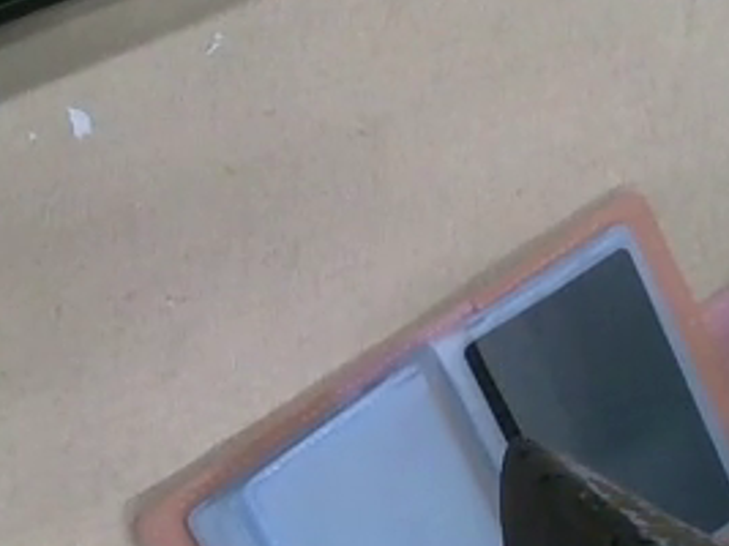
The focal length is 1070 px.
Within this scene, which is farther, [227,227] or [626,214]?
[626,214]

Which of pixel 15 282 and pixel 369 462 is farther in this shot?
pixel 369 462

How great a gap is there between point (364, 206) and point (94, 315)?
72 millimetres

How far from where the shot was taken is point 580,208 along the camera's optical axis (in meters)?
0.290

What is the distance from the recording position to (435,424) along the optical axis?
0.863 ft

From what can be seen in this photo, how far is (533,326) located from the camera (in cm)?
27.5

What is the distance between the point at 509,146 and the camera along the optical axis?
280 millimetres

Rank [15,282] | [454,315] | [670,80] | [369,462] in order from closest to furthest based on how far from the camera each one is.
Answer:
[15,282], [369,462], [454,315], [670,80]

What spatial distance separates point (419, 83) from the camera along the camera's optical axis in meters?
0.268

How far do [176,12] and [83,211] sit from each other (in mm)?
51

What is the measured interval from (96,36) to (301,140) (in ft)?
0.178

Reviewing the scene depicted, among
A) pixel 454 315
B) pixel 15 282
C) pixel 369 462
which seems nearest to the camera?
pixel 15 282

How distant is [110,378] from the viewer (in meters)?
0.241

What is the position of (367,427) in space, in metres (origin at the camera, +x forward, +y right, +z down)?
(0.256, 0.000, 0.037)

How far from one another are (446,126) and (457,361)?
59mm

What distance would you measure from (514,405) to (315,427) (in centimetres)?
5.3

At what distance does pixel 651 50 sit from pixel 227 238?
12.9cm

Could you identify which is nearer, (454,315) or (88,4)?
(88,4)

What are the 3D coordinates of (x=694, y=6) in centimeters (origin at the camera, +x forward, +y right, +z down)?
(30.0, 8.9, -7.3)

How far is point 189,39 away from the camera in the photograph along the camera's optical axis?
244mm

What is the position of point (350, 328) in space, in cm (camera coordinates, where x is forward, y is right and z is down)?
(26.5, -0.4, 1.4)

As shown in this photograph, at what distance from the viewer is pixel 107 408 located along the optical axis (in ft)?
0.791

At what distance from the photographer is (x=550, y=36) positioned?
0.927ft
